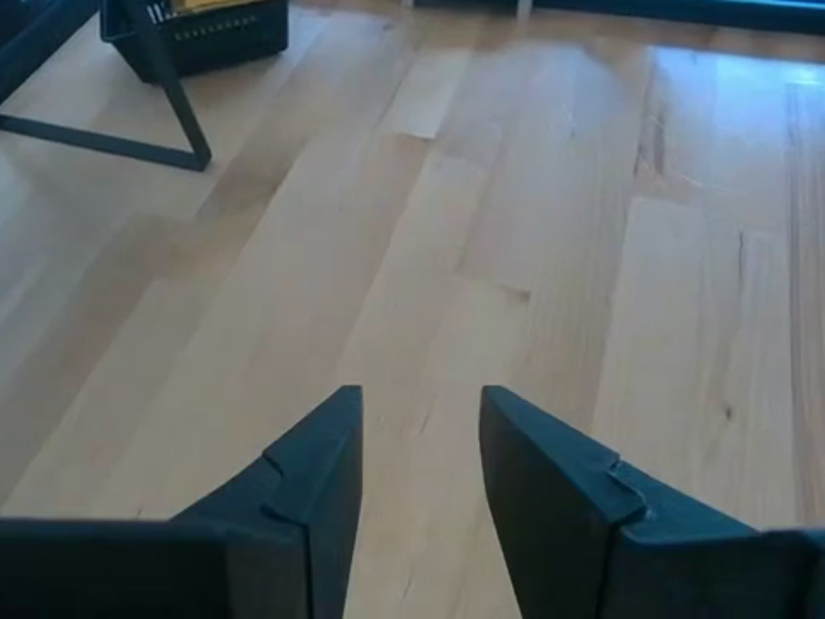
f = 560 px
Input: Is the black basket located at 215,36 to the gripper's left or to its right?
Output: left
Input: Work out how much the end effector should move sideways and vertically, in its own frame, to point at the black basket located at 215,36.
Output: 0.136 meters to the left / 0.115 meters up
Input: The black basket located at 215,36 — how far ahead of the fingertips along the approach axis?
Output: 0.406 meters
